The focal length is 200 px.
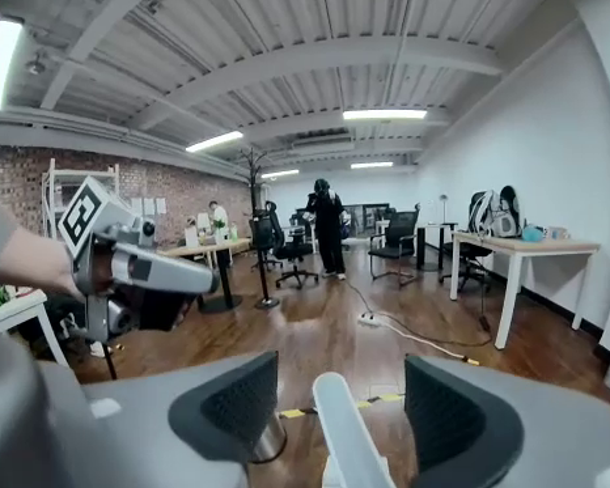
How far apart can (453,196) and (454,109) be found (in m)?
1.67

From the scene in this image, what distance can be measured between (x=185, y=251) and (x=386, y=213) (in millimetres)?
5159

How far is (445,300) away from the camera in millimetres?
1748

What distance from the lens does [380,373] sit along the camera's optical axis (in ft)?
3.30

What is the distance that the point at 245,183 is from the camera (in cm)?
677.6

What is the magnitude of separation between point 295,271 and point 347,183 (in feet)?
12.35

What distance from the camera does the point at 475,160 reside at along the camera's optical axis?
2.28 m

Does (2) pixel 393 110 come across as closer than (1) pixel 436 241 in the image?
Yes

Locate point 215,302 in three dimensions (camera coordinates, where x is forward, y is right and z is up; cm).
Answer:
(244.4, -117.0, -73.7)

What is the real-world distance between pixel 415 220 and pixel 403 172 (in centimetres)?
360.0

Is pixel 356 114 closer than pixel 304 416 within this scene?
No

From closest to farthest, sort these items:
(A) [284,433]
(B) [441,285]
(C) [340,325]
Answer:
(A) [284,433]
(C) [340,325]
(B) [441,285]

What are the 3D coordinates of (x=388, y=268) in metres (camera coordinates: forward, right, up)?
(3.204, 1.435, -0.429)

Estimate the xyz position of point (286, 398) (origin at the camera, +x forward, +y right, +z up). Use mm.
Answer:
(938, -138, -857)

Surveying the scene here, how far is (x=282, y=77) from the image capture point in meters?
2.46

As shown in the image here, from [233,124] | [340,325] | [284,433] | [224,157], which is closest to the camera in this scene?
[284,433]

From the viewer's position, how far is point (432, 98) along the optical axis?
2.62 metres

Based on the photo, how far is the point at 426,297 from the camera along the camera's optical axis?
190.7 cm

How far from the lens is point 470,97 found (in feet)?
6.57

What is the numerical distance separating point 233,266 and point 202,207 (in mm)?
1721

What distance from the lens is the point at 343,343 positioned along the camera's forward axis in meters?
1.39

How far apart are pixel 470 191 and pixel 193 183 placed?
19.116ft

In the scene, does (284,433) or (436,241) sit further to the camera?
(436,241)
